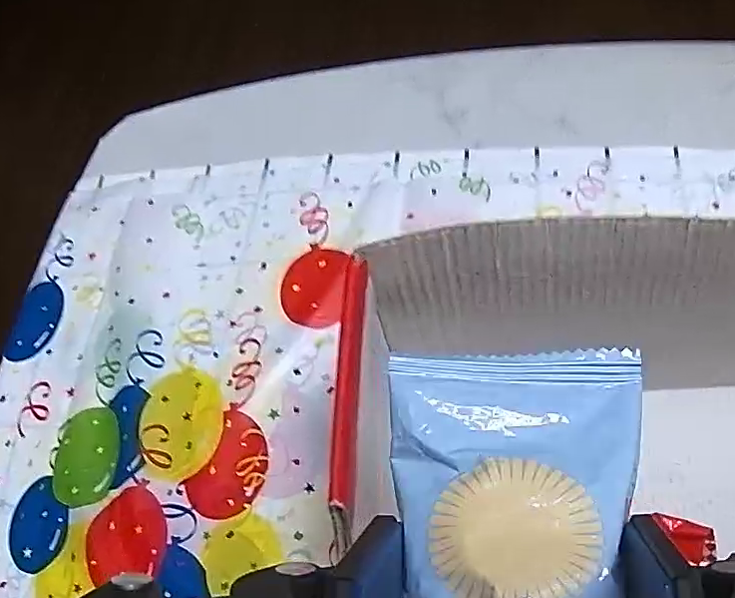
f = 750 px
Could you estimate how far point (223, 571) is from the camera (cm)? ~30.3 centimetres
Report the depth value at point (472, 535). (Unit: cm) ~14.3 centimetres
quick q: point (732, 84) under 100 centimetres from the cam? yes
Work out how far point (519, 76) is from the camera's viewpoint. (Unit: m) ~0.435 metres
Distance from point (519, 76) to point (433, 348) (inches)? ~8.6 inches
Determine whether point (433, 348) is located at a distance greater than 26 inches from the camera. no
